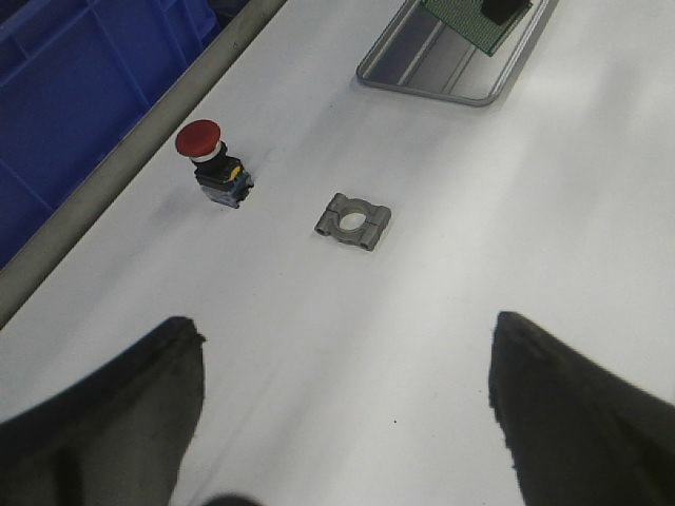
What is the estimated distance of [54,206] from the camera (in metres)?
0.466

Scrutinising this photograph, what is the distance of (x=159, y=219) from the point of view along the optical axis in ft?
1.553

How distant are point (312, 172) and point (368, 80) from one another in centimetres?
11.8

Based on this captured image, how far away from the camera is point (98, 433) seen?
0.238ft

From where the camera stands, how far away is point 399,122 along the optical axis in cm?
48.1

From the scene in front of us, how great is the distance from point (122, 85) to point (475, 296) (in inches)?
14.29

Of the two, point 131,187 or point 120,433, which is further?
point 131,187

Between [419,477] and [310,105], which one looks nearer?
[419,477]

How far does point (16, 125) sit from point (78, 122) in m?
0.058

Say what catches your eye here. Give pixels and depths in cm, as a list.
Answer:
- tray [432, 59]: 51.6 cm

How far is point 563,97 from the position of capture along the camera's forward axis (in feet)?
1.490

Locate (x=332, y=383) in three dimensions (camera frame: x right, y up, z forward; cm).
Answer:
(-0.4, -10.4, 35.6)

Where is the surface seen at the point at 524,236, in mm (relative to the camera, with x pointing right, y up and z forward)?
(138, -4, 387)

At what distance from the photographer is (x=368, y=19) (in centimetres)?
57.8

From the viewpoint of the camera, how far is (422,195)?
16.88 inches

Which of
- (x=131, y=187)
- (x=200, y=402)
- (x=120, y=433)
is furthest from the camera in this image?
(x=131, y=187)

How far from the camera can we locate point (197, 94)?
1.830ft
